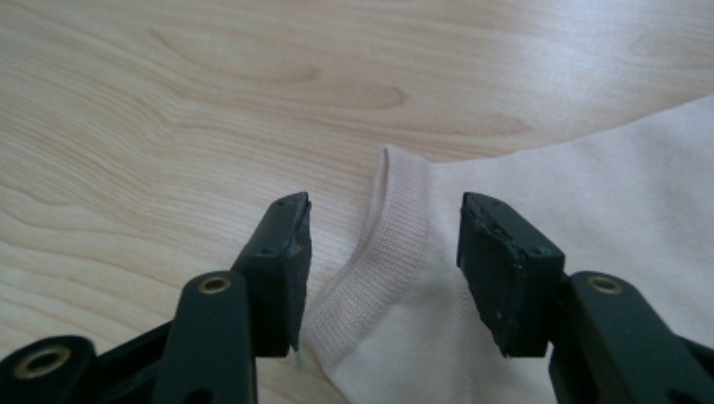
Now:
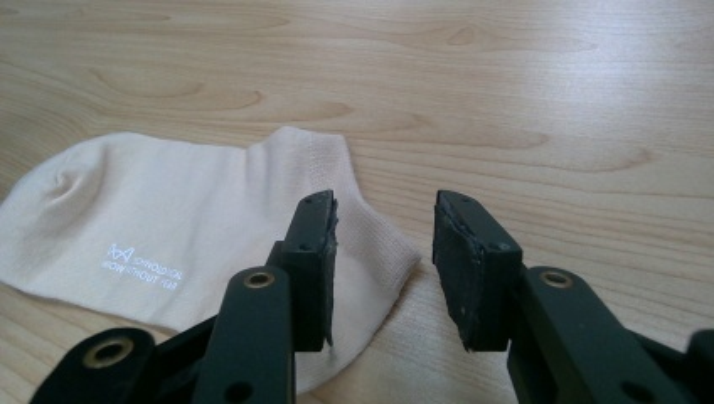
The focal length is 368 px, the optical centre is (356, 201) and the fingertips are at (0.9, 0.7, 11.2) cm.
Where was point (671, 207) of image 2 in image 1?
out of view
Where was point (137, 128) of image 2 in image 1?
[239, 121]
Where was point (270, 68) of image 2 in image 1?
[405, 58]
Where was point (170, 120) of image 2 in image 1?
[284, 114]
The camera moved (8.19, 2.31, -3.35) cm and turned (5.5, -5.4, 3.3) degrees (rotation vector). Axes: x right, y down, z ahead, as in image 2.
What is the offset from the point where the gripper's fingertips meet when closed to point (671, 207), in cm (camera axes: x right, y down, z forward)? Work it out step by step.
Match in image 1: out of view, so can't triangulate
Estimated depth ≈ 11.8 cm
Right of the camera = (x - centre x) × depth / focal length = (671 - 356) × 11.8 / 368 = 10.1 cm
Down from the camera = (y - centre y) × depth / focal length = (207 - 201) × 11.8 / 368 = 0.2 cm
From the fingertips = (right, down, depth) - fingertips = (10.1, 0.2, 11.8) - (0.9, 0.7, 11.2) = (9.2, -0.5, 0.6) cm
Would closing now pinch that exact spot? no
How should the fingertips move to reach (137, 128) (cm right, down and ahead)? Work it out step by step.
Match in image 1: (239, 121)
Lens distortion: small
Corrected for the turn = (239, 121) rotated by (-5.5, 5.4, -3.3) degrees = (274, 164)
Shift in x = 274 - 137 = 137 px
Pixels from centre = 274 - 356 = -82 px
Depth = (focal length × move right - pixels from centre × move ahead) / shift = (368 × 8.19 - (-82) × (-3.35)) / 137 = (3013.92 - 274.7) / 137 = 2739.22 / 137 = 20.0 cm
Right of the camera = (x - centre x) × depth / focal length = (137 - 356) × 20.0 / 368 = -11.9 cm
Down from the camera = (y - centre y) × depth / focal length = (128 - 201) × 20.0 / 368 = -4.0 cm
From the fingertips = (right, down, depth) - fingertips = (-11.9, -4.0, 20.0) - (0.9, 0.7, 11.2) = (-12.8, -4.7, 8.8) cm
Would closing now pinch that exact spot? no
